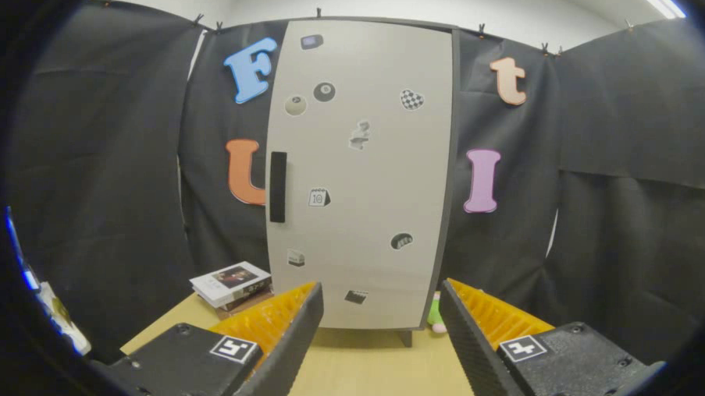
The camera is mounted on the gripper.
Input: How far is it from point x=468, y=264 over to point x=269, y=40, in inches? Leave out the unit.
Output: 61
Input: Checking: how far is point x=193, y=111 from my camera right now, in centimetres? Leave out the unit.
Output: 92
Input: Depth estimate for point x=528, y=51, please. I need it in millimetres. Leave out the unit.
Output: 815
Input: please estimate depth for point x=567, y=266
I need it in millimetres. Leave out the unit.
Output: 778
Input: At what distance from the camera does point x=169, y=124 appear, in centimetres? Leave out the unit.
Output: 82
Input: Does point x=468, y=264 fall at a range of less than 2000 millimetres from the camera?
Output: Yes.
